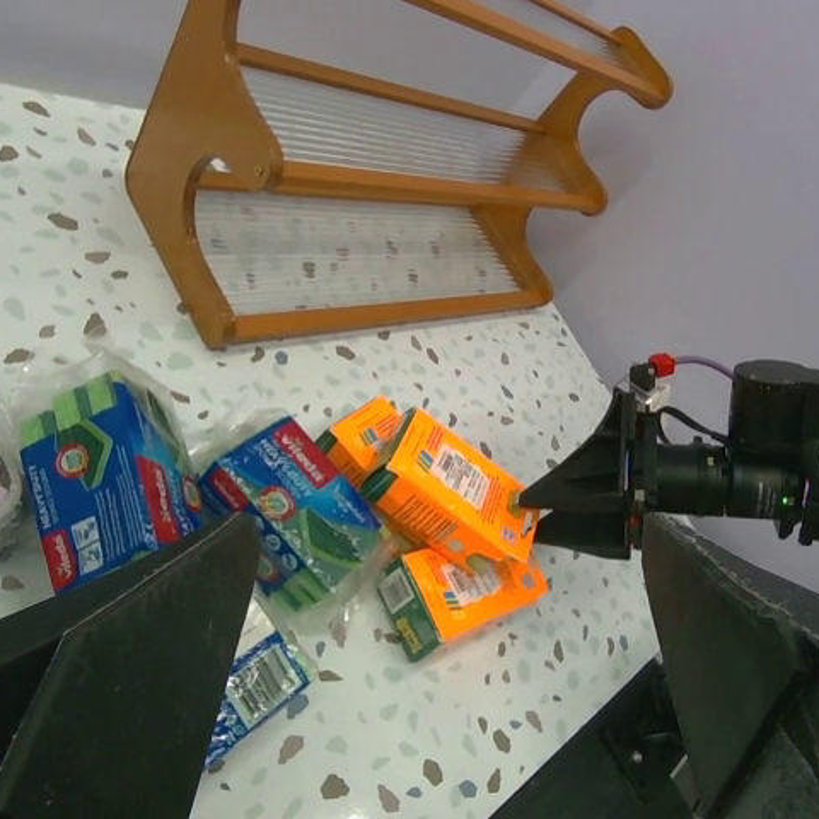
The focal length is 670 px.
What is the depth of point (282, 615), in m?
0.462
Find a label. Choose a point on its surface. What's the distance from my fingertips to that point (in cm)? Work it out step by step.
Where the fingertips would meet: pixel (447, 525), depth ≈ 14.8 cm
Label: pixel (451, 468), depth ≈ 50.5 cm
Ahead = object depth − fingertip depth = 50.5 − 14.8 = 35.7 cm
Right of the fingertips ≈ -1.7 cm
Down from the fingertips ≈ 1.6 cm
Distance = √(ahead² + right² + down²) = √(35.7² + (-1.7)² + 1.6²) = 35.8 cm
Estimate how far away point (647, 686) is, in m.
0.644
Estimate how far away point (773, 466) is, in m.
0.469
